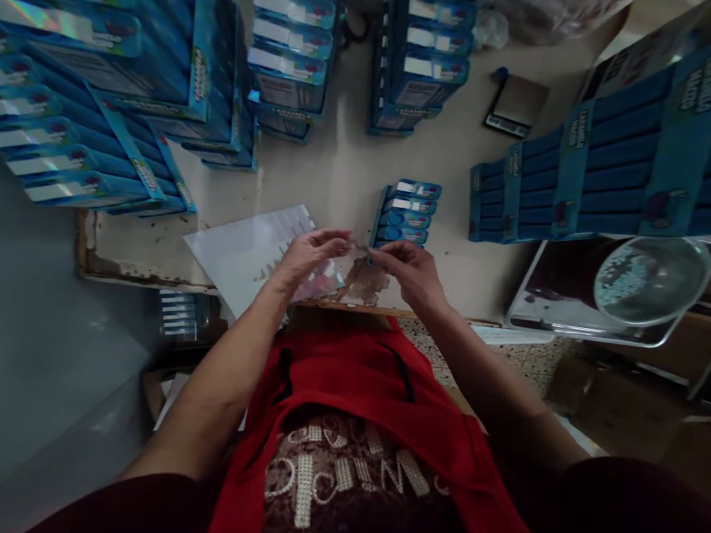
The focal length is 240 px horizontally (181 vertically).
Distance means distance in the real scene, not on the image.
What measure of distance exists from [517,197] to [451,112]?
0.271 meters

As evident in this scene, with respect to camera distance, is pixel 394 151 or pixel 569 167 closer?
pixel 569 167

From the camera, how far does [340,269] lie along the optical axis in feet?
1.759

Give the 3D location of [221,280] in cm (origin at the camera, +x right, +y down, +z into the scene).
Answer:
(-28.6, 3.9, 49.9)

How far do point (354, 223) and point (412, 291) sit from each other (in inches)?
10.69

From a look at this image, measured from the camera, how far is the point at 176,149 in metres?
0.419

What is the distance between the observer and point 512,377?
0.977ft

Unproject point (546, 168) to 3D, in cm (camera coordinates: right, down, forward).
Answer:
(29.6, -20.2, 36.5)

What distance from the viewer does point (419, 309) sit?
31.1cm

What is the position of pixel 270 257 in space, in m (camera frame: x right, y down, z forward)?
(-0.179, -0.027, 0.495)

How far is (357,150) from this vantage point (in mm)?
467

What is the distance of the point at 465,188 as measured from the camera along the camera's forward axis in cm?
52.4

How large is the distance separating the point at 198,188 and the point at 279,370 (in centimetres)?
49.1

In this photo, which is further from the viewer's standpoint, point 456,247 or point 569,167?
point 456,247

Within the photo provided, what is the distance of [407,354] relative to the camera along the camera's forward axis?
58.7 centimetres

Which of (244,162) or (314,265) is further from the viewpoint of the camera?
(244,162)

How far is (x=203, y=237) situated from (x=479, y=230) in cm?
58.8

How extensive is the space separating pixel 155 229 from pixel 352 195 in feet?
1.335

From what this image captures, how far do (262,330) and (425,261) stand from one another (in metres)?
0.260

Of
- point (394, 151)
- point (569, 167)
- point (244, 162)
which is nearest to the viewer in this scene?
point (569, 167)

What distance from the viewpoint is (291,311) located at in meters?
0.941

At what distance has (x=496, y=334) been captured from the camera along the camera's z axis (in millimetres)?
1298

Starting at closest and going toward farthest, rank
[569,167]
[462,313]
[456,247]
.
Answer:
[569,167]
[456,247]
[462,313]
